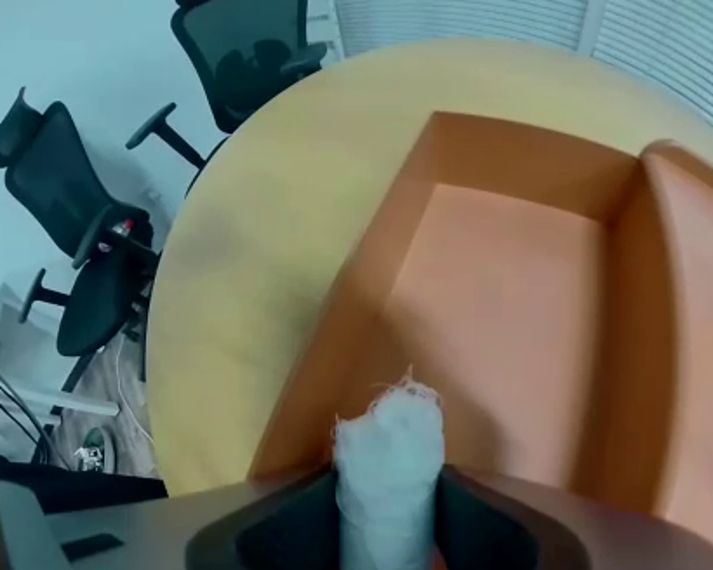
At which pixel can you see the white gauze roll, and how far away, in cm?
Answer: x=388, y=485, 6.8 centimeters
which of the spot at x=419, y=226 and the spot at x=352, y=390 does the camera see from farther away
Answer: The spot at x=419, y=226.
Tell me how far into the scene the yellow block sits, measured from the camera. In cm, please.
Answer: This photo doesn't show any yellow block.
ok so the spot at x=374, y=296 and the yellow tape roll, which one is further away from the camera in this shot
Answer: I can't find the yellow tape roll in this picture.
